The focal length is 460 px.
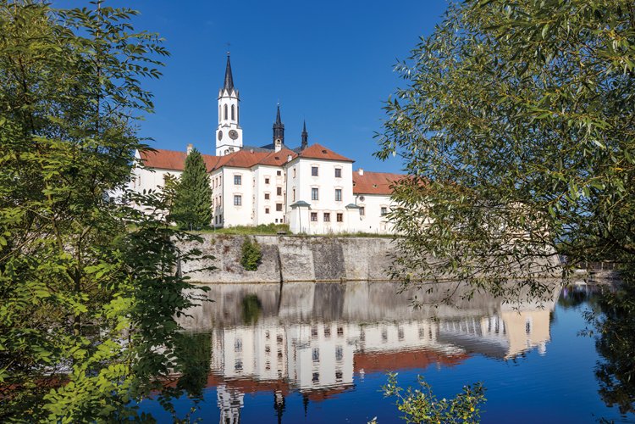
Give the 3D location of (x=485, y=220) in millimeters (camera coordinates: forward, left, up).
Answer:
(7691, -2786, -147)

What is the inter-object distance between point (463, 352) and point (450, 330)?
5.84 meters

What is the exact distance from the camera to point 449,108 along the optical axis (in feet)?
26.8

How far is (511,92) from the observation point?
22.1 ft

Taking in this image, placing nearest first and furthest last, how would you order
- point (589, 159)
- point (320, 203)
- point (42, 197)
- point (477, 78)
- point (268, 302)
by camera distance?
point (589, 159) < point (42, 197) < point (477, 78) < point (268, 302) < point (320, 203)

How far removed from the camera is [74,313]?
17.4ft

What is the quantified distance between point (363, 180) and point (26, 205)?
72.9 metres

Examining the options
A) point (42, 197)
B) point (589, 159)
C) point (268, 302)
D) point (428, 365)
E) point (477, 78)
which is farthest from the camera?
point (268, 302)

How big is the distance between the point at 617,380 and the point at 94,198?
56.7 ft

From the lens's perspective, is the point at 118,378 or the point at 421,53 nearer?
the point at 118,378

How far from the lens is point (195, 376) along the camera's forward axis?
20.0ft

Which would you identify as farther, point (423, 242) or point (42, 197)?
point (423, 242)

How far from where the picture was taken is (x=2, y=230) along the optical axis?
5.70 m

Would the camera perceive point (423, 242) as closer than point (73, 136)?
No

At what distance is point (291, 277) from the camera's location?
2249 inches

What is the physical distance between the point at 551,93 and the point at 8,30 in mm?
6094

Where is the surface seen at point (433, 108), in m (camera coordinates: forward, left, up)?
(8.37, -2.08, 1.87)

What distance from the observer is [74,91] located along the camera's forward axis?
622 centimetres

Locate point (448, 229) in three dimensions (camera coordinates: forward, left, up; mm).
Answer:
(7191, -2027, -269)

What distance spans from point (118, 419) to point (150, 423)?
1.26 feet

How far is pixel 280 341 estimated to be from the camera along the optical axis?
22688mm

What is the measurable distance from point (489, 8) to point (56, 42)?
6.90m

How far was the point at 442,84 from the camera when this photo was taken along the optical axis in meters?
8.46
